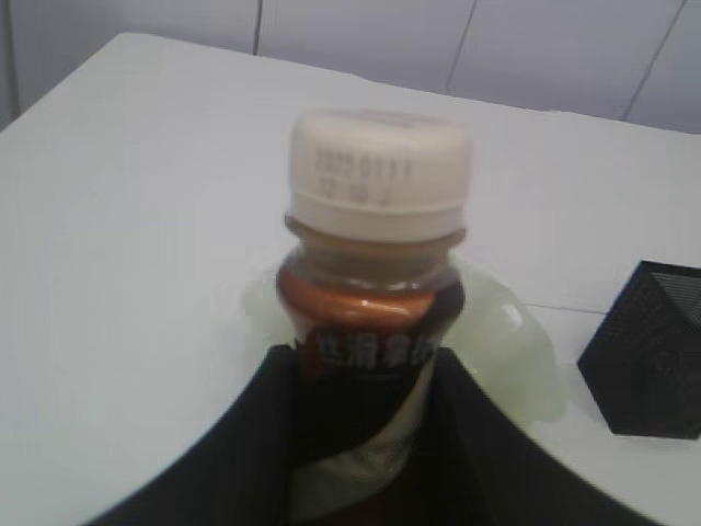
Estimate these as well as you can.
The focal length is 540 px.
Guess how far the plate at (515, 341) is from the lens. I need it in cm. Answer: 39.6 cm.
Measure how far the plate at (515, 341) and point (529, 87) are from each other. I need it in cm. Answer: 86.9 cm.
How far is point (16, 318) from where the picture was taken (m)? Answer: 0.380 m.
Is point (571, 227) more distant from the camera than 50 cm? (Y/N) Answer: Y.
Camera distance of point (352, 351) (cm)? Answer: 9.1 cm.
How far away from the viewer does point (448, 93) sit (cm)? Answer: 111.4 cm.
